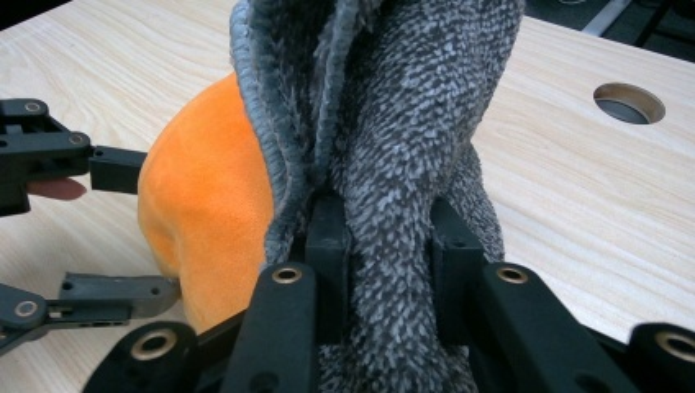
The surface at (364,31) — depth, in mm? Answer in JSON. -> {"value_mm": 81}
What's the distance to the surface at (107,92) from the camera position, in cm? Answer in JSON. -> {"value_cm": 30.5}
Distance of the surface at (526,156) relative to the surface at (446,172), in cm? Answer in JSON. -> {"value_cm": 19.9}
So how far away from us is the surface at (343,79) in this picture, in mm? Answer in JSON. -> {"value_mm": 80}
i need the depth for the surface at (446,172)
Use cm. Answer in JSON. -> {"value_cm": 8.2}
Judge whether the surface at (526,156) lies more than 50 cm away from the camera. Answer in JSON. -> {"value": false}
